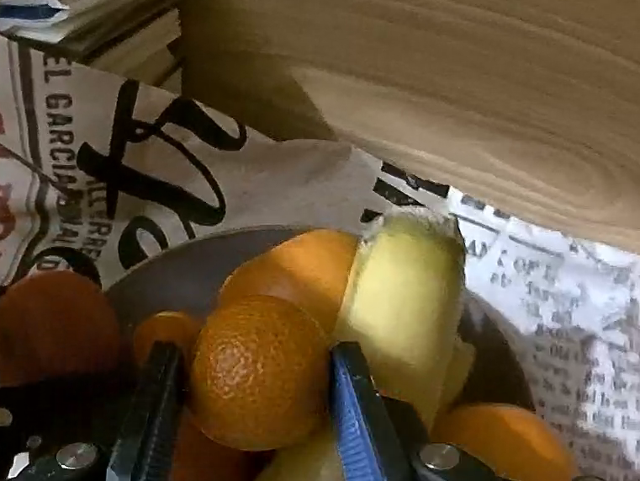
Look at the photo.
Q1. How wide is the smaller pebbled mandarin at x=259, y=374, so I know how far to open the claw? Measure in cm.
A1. 3.0

